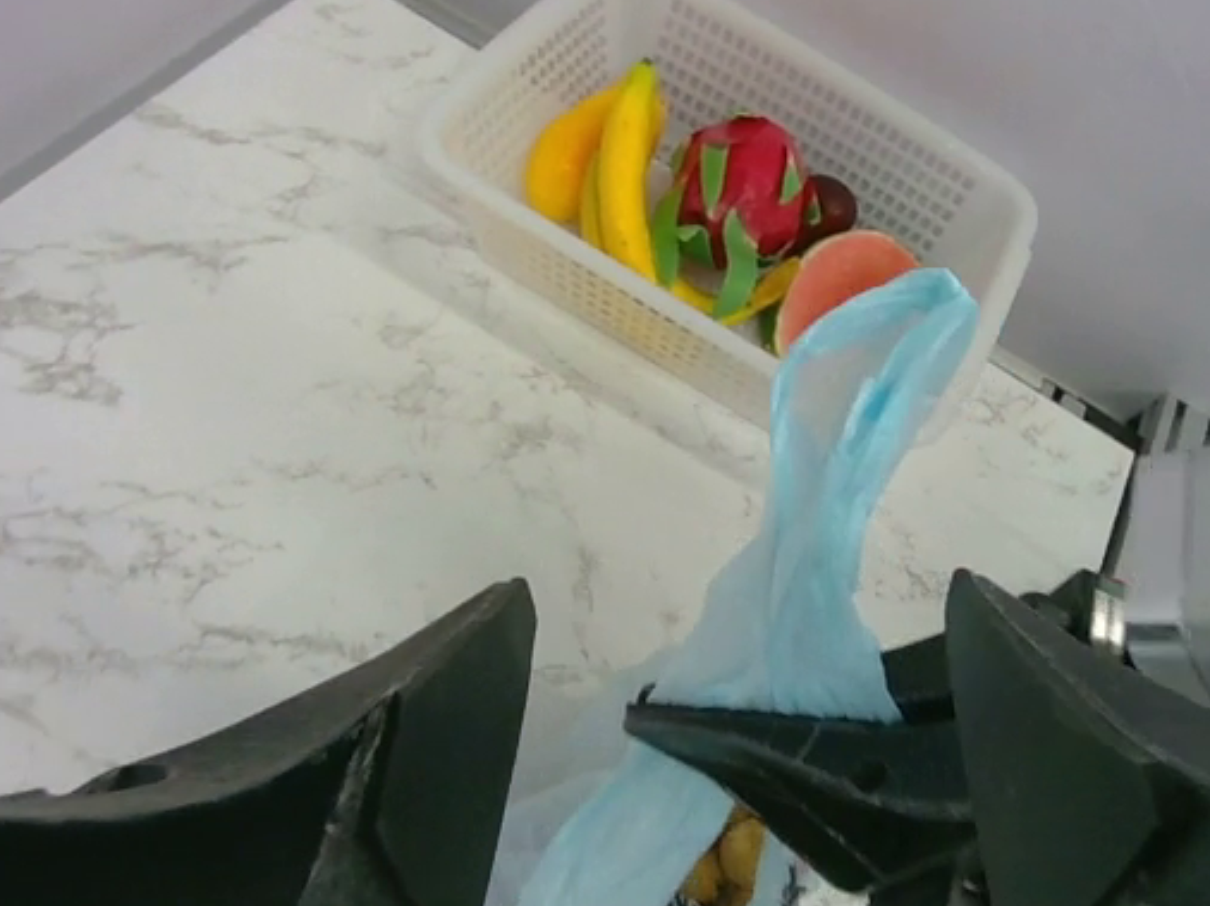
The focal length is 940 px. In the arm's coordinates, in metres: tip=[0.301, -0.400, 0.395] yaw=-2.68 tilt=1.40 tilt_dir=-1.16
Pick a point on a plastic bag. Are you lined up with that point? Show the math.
Plastic bag: pixel (783, 644)
Spot straight below the gripper: (551, 875)
Gap right in the picture: about 0.026 m
Gap up in the picture: about 0.015 m
Picture right, in the arm's axes = (cos(yaw), sin(yaw)) = (cos(-2.68), sin(-2.68)) = (-0.895, -0.445)
Picture up, in the arm's axes = (-sin(yaw), cos(yaw)) = (0.445, -0.895)
Move = gap right * picture right + gap up * picture up = 0.026 * (-0.895, -0.445) + 0.015 * (0.445, -0.895) = (-0.017, -0.025) m
Target = tip + move = (0.301, -0.400) + (-0.017, -0.025) = (0.284, -0.425) m
Distance to move = sqrt((-0.017)^2 + (-0.025)^2) = 0.030 m
Lined up (within 0.02 m)? 0.030 >= 0.02, so no
